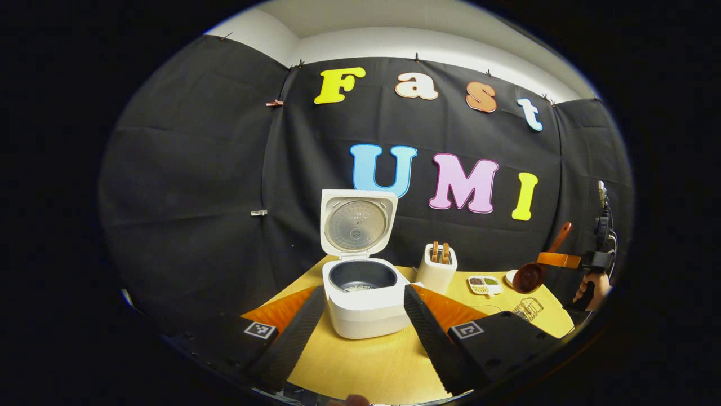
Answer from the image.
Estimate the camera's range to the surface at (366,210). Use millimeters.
roughly 545 millimeters
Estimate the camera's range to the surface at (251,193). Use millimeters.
roughly 840 millimeters
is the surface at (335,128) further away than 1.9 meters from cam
no
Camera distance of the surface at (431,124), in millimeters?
roughly 778 millimeters
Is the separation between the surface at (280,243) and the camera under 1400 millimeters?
yes
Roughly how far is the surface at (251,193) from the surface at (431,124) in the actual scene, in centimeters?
roughly 102.4 centimeters
